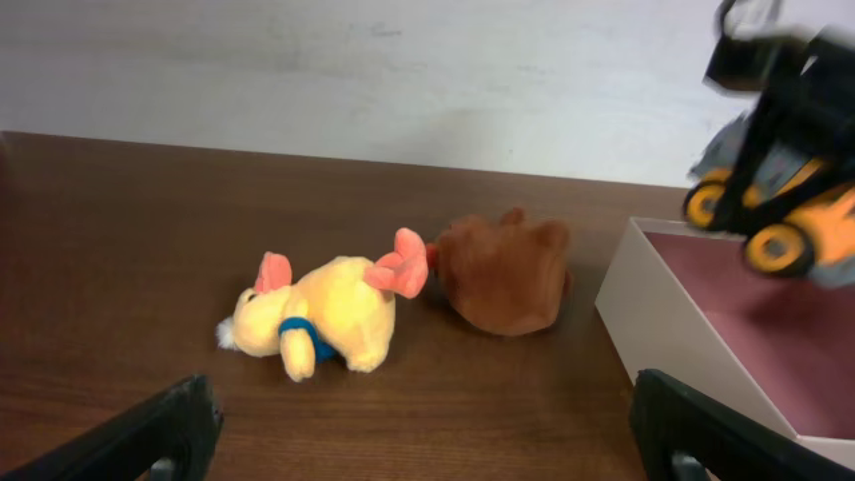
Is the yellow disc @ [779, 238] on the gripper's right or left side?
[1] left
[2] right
[2] right

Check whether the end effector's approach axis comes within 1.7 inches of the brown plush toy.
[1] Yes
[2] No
[2] No

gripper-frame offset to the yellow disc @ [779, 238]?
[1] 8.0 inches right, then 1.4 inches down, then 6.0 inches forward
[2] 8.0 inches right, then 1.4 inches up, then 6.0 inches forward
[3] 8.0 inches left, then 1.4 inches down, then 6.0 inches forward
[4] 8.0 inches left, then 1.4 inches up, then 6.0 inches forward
[1] 8.0 inches right, then 1.4 inches down, then 6.0 inches forward

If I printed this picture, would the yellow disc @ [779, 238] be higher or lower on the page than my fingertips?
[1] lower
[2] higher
[2] higher

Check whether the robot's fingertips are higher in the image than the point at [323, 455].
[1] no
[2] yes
[2] yes

